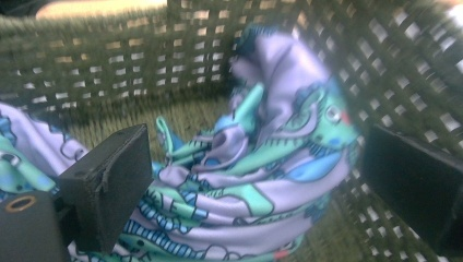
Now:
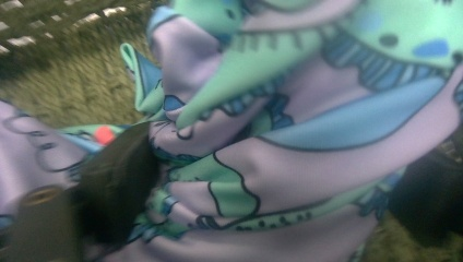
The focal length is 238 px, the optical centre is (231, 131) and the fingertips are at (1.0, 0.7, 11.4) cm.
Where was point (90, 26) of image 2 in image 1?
[121, 101]
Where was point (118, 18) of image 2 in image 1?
[141, 98]
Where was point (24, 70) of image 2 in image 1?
[68, 125]
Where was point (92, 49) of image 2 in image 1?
[120, 116]
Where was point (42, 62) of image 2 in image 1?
[81, 121]
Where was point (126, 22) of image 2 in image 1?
[147, 101]
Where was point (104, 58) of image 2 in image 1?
[129, 123]
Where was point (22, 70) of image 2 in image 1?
[66, 125]
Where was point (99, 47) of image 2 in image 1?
[126, 115]
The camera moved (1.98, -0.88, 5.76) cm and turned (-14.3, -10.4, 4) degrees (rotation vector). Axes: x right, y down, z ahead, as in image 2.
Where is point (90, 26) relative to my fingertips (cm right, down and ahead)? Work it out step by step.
In image 1: (121, 101)
Lens distortion: small
Without the rotation = (121, 101) rotated by (14.3, 10.4, -4) degrees = (161, 48)
Shift in x = 161 - 90 = 71 px
Pixels from centre = 161 - 231 = -70 px
Depth = (focal length × move right - pixels from centre × move ahead) / shift = (238 × 1.98 - (-70) × 5.76) / 71 = (471.24 - (-403.2)) / 71 = 874.44 / 71 = 12.3 cm
Right of the camera = (x - centre x) × depth / focal length = (90 - 231) × 12.3 / 238 = -7.3 cm
Down from the camera = (y - centre y) × depth / focal length = (26 - 131) × 12.3 / 238 = -5.4 cm
From the fingertips = (right, down, depth) - fingertips = (-7.3, -5.4, 12.3) - (1.0, 0.7, 11.4) = (-8.3, -6.1, 0.9) cm
Between the fingers? no
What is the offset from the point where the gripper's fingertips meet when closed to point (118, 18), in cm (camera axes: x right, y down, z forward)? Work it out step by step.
In image 1: (141, 98)
Lens distortion: small
Without the rotation = (141, 98) rotated by (14.3, 10.4, -4) degrees = (180, 42)
Shift in x = 180 - 118 = 62 px
Pixels from centre = 180 - 231 = -51 px
Depth = (focal length × move right - pixels from centre × move ahead) / shift = (238 × 1.98 - (-51) × 5.76) / 62 = (471.24 - (-293.76)) / 62 = 765 / 62 = 12.3 cm
Right of the camera = (x - centre x) × depth / focal length = (118 - 231) × 12.3 / 238 = -5.8 cm
Down from the camera = (y - centre y) × depth / focal length = (18 - 131) × 12.3 / 238 = -5.8 cm
From the fingertips = (right, down, depth) - fingertips = (-5.8, -5.8, 12.3) - (1.0, 0.7, 11.4) = (-6.8, -6.5, 0.9) cm
Between the fingers? no
